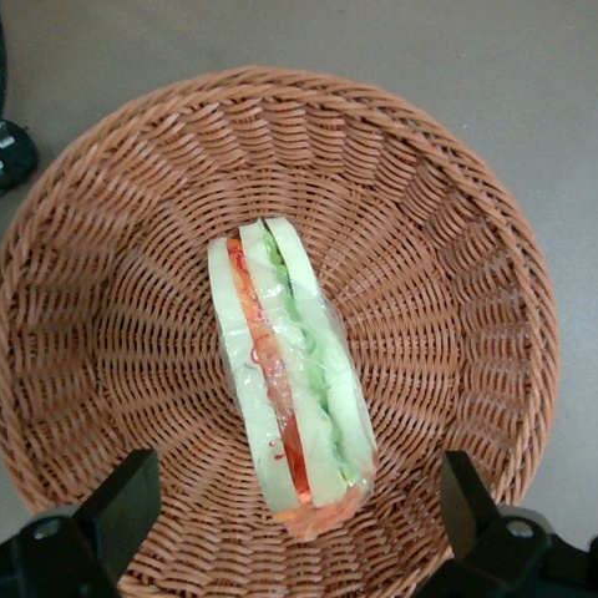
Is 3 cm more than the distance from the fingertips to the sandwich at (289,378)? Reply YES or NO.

NO

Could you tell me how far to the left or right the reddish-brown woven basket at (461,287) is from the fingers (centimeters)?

My estimate is 8.3 cm to the right.

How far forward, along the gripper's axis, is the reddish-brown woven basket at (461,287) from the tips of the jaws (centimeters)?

Approximately 12.2 cm.

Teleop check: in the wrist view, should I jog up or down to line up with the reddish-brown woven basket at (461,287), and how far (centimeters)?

Just 4.3 cm up.

